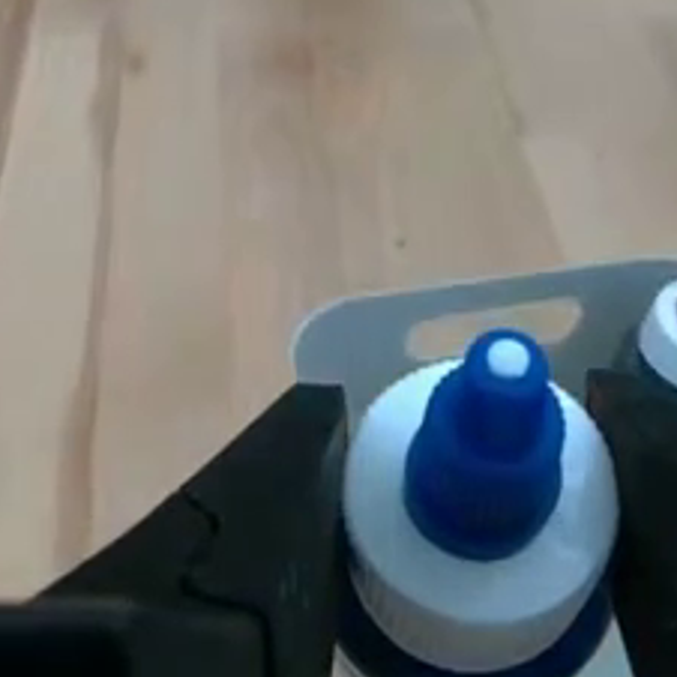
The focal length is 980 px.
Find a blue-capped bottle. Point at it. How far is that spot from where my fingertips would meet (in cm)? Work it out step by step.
Where the fingertips would meet: at (467, 408), depth: about 10.9 cm
Blue-capped bottle: at (480, 483), depth: about 8.4 cm
Forward = object depth - fingertip depth = 8.4 - 10.9 = -2.5 cm
Right of the fingertips: about -0.1 cm
Down from the fingertips: about 0.2 cm
Distance = sqrt(forward^2 + right^2 + down^2) = sqrt((-2.5)^2 + (-0.1)^2 + 0.2^2) = 2.5 cm
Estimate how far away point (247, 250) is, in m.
0.396
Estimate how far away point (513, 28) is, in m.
0.528
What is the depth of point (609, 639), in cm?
29.0
